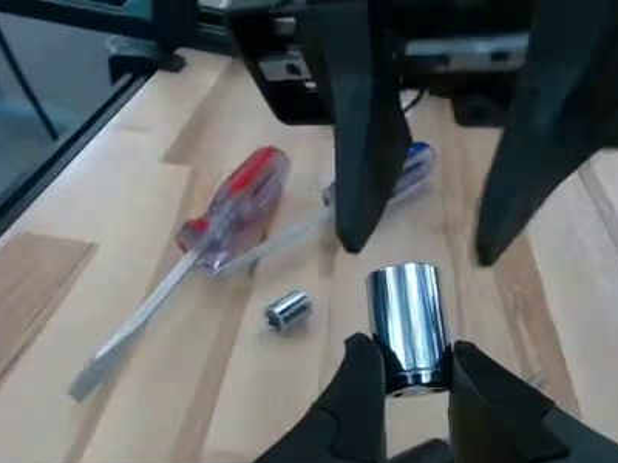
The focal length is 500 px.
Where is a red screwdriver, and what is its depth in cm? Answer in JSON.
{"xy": [232, 204], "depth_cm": 29.0}
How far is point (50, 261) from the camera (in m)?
0.27
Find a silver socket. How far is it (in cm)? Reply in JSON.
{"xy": [405, 321], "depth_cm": 10.3}
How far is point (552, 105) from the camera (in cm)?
12.2
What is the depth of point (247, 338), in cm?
25.1
